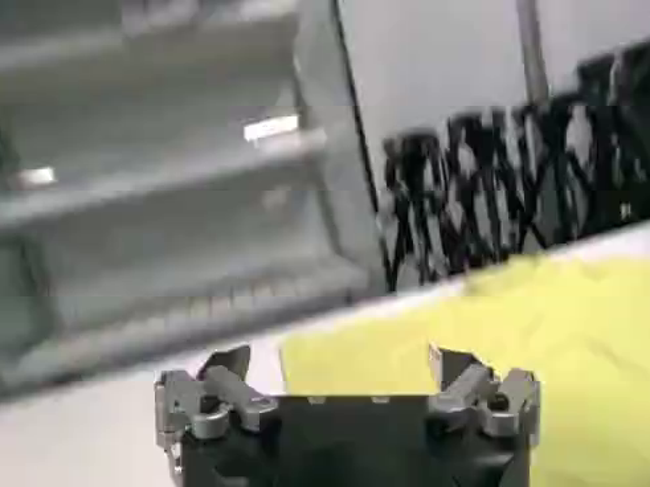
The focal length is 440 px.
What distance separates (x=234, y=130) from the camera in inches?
40.53

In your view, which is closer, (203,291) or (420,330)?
(420,330)

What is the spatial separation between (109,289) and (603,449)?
1115 millimetres

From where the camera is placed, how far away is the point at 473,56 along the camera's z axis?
58.28 inches

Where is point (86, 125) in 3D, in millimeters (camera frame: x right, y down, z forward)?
(-621, -308, 1118)

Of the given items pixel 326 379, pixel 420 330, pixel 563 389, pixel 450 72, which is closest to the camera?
pixel 563 389

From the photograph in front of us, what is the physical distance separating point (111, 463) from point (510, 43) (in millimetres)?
1646

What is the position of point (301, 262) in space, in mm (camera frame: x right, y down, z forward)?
(-64, 51, 1165)

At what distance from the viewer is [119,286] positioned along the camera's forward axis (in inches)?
43.68

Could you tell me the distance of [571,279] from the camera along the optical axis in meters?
0.487

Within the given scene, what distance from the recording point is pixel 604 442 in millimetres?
256

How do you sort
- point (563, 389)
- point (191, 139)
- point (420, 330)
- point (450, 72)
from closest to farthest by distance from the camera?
point (563, 389) → point (420, 330) → point (191, 139) → point (450, 72)

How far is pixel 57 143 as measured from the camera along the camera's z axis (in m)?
1.098

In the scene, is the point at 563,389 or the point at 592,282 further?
the point at 592,282

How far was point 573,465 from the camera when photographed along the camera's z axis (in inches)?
9.62

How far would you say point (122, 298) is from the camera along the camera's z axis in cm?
109.6

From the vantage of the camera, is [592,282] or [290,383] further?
[592,282]

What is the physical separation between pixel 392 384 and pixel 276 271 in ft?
2.638

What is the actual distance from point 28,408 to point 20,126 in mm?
892

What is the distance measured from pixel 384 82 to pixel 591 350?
1233 mm

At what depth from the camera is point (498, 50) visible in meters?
1.502

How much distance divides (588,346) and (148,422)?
38.3 cm

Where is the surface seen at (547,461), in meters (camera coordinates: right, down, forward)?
(0.128, 0.125, 0.251)
